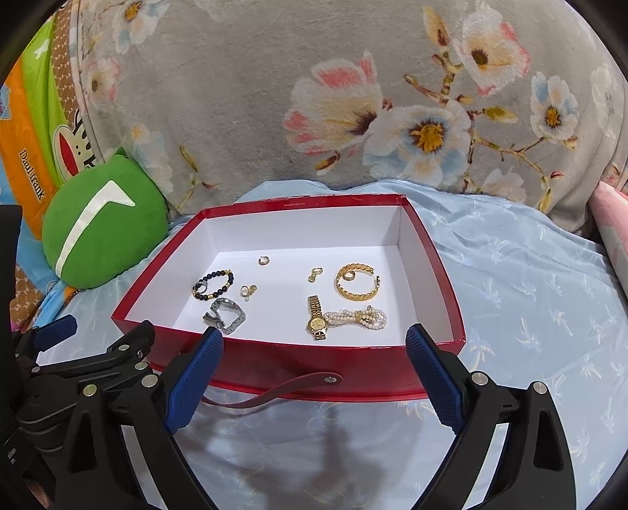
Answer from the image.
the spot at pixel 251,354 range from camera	16.5 cm
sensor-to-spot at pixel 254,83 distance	32.1 cm
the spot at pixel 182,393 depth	6.6 cm
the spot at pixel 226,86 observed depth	32.2 cm
